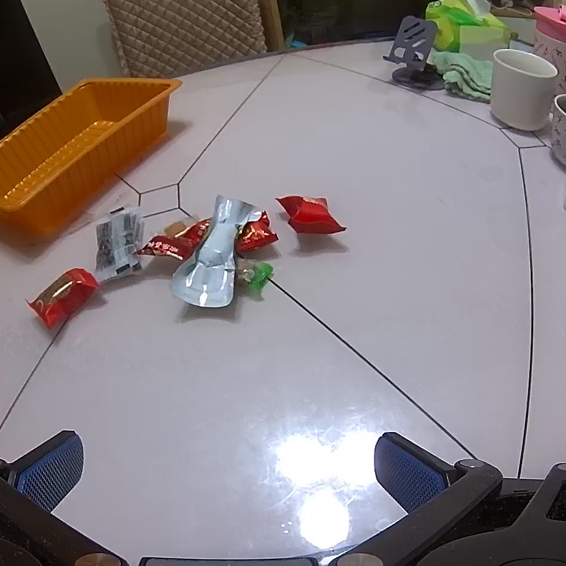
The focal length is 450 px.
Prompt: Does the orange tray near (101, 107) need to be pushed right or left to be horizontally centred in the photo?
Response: Right

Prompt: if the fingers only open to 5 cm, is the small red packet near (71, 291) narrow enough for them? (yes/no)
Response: Yes

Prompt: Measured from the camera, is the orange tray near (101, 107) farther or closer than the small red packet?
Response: Farther

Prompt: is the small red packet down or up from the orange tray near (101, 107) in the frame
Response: Down

